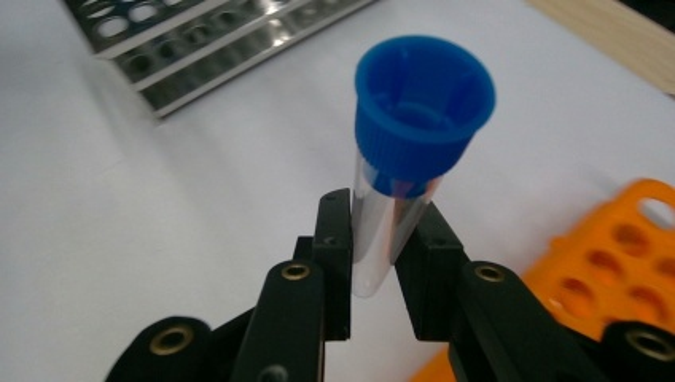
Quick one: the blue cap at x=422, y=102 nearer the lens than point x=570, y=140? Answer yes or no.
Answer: Yes
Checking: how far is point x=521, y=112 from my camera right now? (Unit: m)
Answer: 0.263m
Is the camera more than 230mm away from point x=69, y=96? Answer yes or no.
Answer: Yes
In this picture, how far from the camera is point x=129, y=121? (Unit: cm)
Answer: 27.4cm
